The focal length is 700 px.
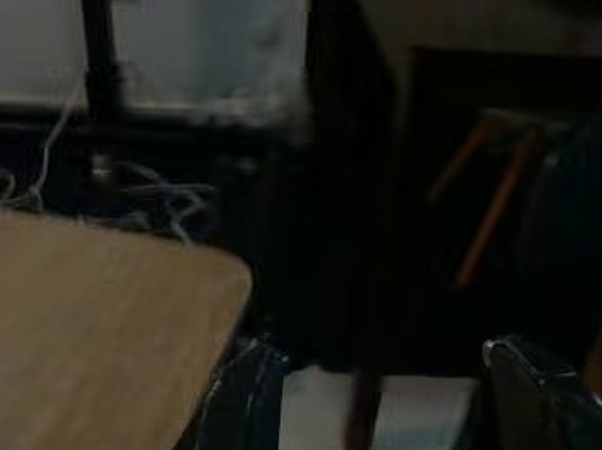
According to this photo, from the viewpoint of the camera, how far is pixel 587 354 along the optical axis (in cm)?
60.9

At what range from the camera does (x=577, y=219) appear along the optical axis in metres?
0.572

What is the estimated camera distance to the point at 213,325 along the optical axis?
326 millimetres

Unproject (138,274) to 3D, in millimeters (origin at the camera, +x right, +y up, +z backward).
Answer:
(-81, -25, -354)

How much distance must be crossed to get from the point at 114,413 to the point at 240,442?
8.77 inches

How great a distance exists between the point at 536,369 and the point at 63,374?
10.01 inches

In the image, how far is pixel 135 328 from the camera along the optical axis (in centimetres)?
32.3

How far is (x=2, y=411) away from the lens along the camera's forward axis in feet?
0.923

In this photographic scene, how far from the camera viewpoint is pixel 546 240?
578mm

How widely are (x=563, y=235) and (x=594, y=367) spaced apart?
4.53 inches

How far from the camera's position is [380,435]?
3.711 ft

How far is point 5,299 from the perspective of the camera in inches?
13.23

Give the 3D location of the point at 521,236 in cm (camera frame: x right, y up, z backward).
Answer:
(18.8, -1.0, -58.7)

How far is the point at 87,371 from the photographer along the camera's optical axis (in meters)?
0.302

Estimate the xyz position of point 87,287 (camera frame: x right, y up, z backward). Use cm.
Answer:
(-10.4, -3.1, -34.5)
